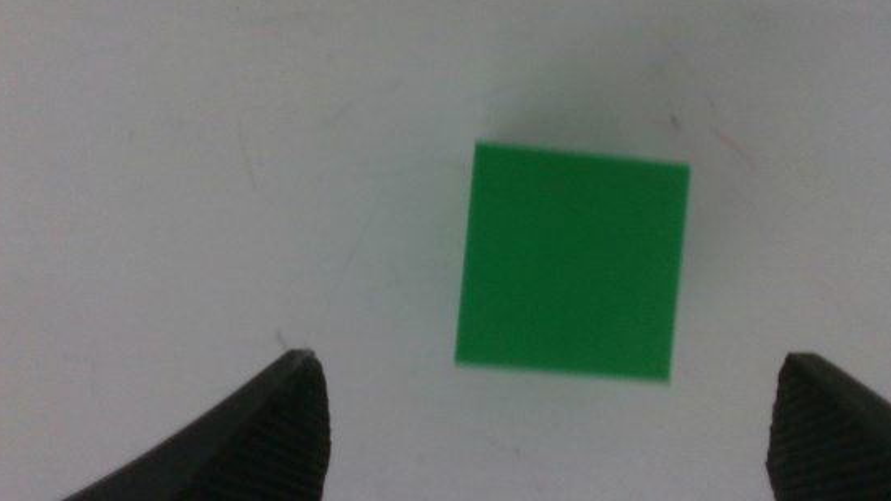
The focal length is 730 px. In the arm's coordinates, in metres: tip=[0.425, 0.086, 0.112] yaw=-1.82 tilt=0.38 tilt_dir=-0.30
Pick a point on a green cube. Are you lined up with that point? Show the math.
Green cube: pixel (573, 261)
Where the gripper would land: (537, 350)
Offset right in the picture ~ 0.008 m
Offset up in the picture ~ 0.021 m
Picture right, in the arm's axes = (cos(yaw), sin(yaw)) = (cos(-1.82), sin(-1.82)) = (-0.247, -0.969)
Picture up, in the arm's axes = (-sin(yaw), cos(yaw)) = (0.969, -0.247)
Move = offset right * picture right + offset up * picture up = 0.008 * (-0.247, -0.969) + 0.021 * (0.969, -0.247) = (0.018, -0.013) m
Goal = tip + move = (0.425, 0.086) + (0.018, -0.013) = (0.443, 0.073) m
Length of the move = sqrt(0.018**2 + (-0.013)**2) = 0.022 m
Lined up (within 0.02 m)? 0.022 >= 0.02, so no
